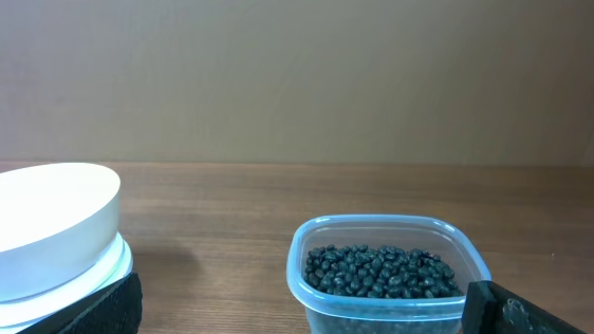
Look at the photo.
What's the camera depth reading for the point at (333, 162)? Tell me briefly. Approximately 64.0 cm.
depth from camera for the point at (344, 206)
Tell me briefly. 49.9 cm.
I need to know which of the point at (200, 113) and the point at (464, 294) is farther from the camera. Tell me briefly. The point at (200, 113) is further away.
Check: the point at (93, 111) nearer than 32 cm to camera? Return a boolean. False
